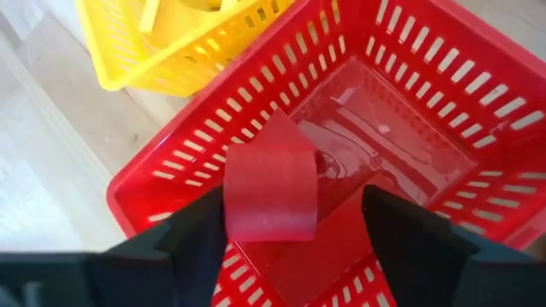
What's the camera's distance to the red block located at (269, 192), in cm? roughly 9.5 cm
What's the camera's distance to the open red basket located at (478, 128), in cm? roughly 13.0 cm
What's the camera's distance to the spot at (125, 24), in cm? roughly 16.4 cm
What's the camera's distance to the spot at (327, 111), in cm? roughly 15.8 cm
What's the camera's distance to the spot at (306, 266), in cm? roughly 14.7 cm
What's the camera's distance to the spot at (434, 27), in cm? roughly 10.7 cm
